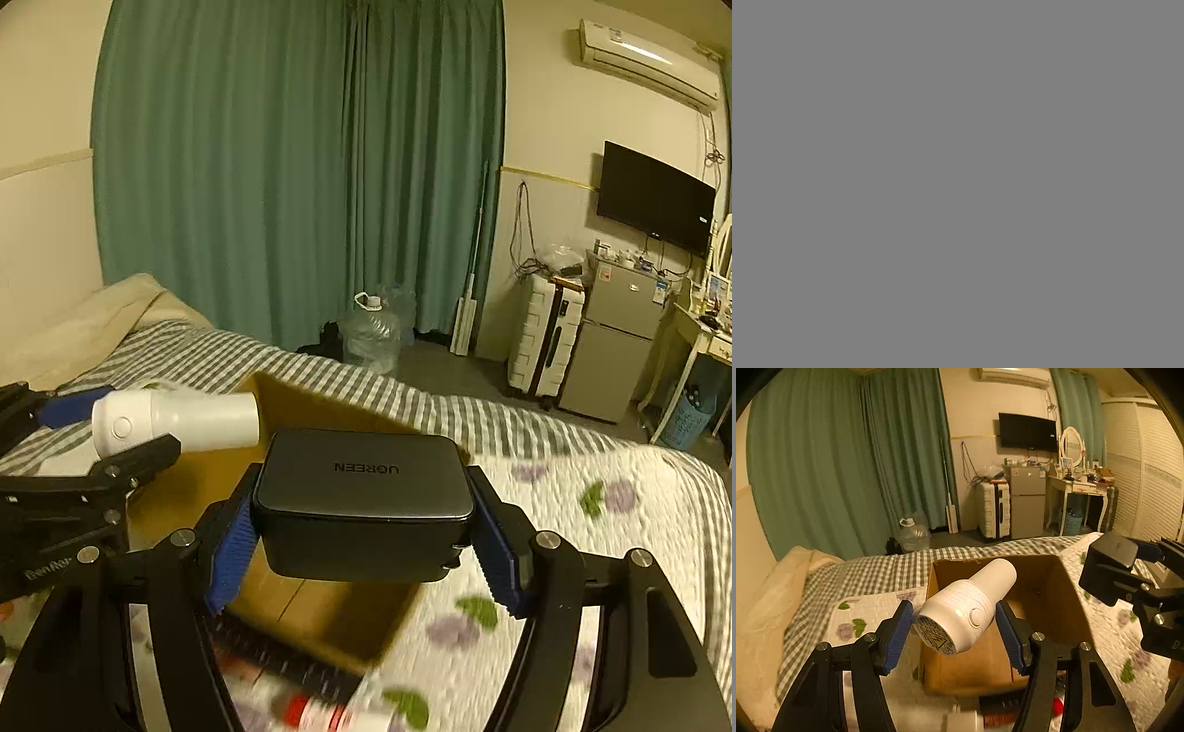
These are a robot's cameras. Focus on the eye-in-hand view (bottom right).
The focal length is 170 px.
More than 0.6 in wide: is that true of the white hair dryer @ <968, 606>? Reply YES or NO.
YES
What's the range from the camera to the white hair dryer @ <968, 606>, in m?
It's roughly 0.094 m from the lens.
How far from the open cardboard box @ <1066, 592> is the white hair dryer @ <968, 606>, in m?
Just about 0.224 m.
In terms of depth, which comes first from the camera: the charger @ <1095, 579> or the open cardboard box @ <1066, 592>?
Going with the charger.
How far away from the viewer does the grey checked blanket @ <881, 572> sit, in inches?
Roughly 17.0 in.
